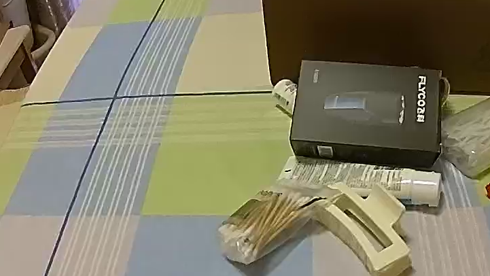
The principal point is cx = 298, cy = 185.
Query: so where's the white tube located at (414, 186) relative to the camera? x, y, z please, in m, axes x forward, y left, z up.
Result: (0.403, -0.102, -0.019)
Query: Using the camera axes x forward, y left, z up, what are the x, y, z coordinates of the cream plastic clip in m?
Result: (0.386, -0.059, -0.046)
